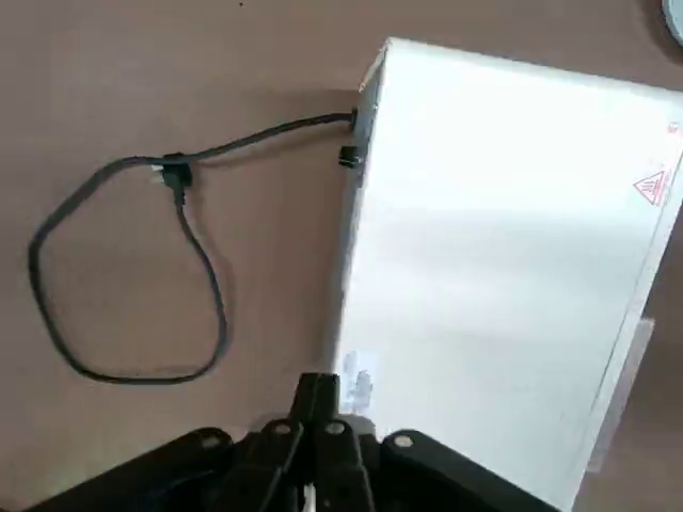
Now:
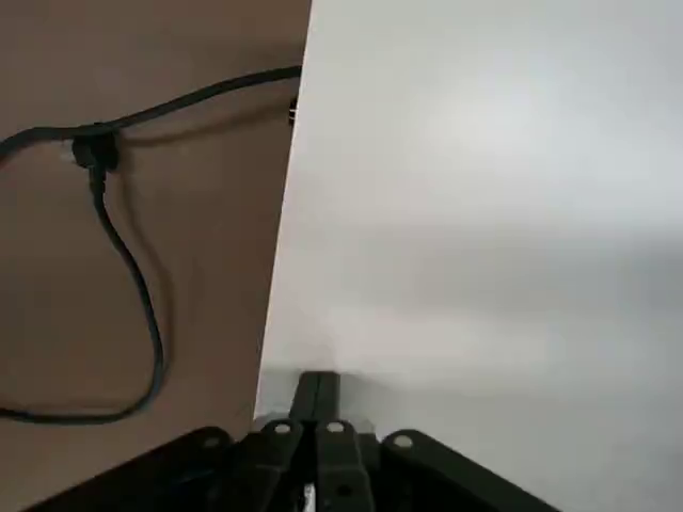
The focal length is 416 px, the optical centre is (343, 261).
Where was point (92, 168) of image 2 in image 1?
[176, 188]
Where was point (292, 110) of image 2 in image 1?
[328, 140]
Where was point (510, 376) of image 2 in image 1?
[488, 326]
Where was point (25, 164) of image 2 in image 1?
[119, 183]
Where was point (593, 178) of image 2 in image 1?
[534, 212]
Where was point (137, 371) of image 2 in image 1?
[204, 343]
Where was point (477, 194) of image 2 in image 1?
[468, 222]
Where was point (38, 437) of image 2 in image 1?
[126, 396]
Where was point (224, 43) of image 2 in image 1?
[275, 89]
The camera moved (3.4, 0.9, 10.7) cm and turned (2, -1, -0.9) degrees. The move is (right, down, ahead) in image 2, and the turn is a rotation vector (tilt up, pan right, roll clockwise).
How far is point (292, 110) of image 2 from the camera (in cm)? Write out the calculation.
Match in image 1: (328, 140)
Lens distortion: small
With the camera's turn undone = (328, 140) rotated by (-2, 1, 0.9) degrees = (337, 155)
Disparity in x = 337 - 292 = 45 px
Pixels from centre = 337 - 343 = -6 px
Depth = (focal length * move right - pixels from centre * move ahead) / disparity = (416 * 3.4 - (-6) * 10.7) / 45 = (1414.4 - (-64.2)) / 45 = 1478.6 / 45 = 32.9 cm
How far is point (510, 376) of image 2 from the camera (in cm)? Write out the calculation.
Match in image 1: (488, 326)
Lens distortion: small
With the camera's turn undone = (488, 326) rotated by (-2, 1, 0.9) degrees = (496, 344)
Disparity in y = 344 - 376 = -32 px
Pixels from centre = 344 - 261 = 83 px
Depth = (focal length * move down - pixels from centre * move ahead) / disparity = (416 * 0.9 - 83 * 10.7) / (-32) = (374.4 - 888.1) / (-32) = -513.7 / (-32) = 16.1 cm
